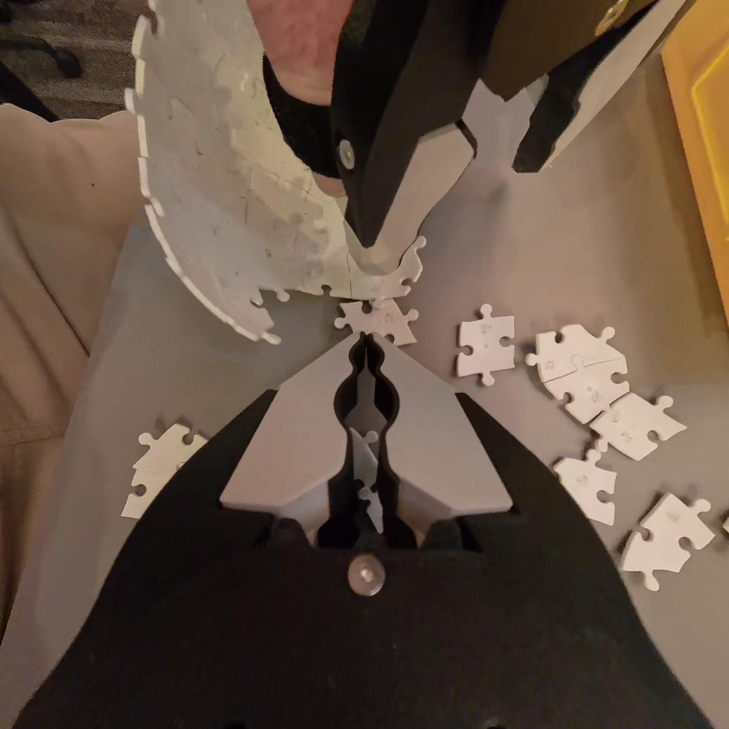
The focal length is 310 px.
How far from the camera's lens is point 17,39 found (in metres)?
1.017

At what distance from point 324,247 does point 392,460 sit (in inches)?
4.73

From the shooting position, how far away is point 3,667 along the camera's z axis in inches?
5.44

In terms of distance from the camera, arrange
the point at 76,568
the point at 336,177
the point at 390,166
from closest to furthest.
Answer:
the point at 390,166, the point at 336,177, the point at 76,568

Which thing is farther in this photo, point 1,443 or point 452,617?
point 1,443

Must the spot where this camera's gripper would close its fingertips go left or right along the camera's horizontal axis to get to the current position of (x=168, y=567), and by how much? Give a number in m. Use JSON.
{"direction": "left", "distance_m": 0.035}

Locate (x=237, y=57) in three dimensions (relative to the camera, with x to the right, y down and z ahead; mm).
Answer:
(-43, -103, 103)

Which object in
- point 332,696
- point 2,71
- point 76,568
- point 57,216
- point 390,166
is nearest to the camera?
point 332,696

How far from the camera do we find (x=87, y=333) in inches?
8.14

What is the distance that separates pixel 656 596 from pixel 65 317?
0.356 metres

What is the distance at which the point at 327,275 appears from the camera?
0.159 m

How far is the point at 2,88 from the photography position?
1.207 feet

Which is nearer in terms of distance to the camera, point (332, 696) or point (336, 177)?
point (332, 696)

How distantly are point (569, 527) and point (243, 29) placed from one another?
0.547 ft

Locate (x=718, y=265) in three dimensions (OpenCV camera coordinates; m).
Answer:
(0.173, -0.049, 0.149)

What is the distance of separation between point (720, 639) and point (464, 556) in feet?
0.568

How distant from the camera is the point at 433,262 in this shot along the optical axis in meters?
0.163

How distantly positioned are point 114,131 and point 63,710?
33.9 centimetres

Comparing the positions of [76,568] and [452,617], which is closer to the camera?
[452,617]

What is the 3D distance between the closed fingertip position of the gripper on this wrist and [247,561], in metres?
0.114

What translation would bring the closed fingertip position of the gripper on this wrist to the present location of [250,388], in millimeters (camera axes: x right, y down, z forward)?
(-59, 27, 3)

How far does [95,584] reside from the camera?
14.3 cm

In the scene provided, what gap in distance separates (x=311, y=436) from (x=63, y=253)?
0.243m

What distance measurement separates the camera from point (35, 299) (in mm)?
198

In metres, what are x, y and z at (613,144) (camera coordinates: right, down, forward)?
(0.137, -0.122, 0.169)

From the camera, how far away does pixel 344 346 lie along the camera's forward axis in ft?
0.386

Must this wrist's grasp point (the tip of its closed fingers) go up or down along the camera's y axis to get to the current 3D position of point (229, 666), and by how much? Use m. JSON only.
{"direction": "down", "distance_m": 0.055}
